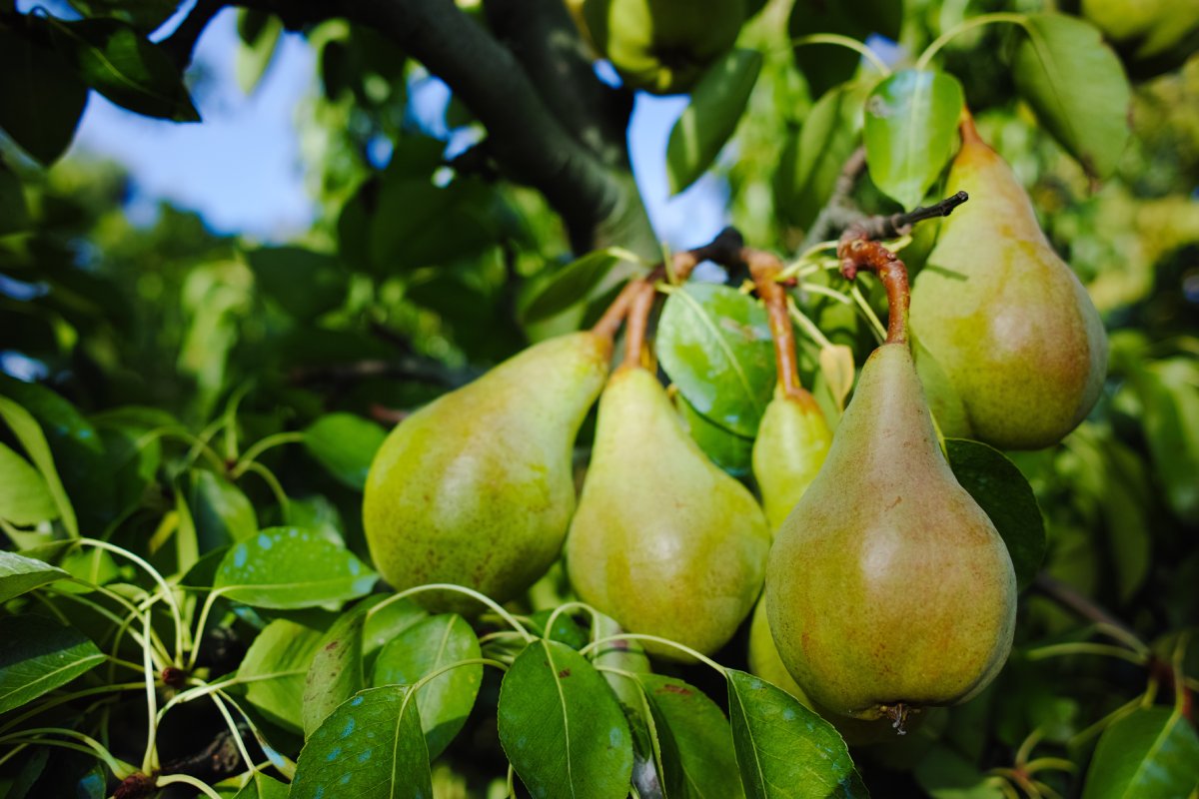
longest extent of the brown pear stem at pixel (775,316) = 4.9 centimeters
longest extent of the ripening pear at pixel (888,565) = 9.0 centimeters
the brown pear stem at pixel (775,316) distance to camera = 34.6 centimeters
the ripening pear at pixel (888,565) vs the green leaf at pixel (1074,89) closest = The ripening pear
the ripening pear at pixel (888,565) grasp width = 5.9 centimeters
